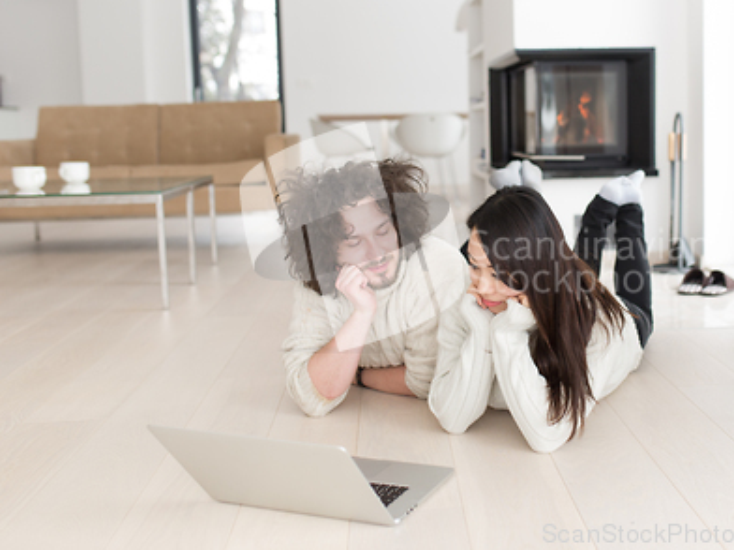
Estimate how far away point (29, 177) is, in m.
3.098
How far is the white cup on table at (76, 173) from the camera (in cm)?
343.7
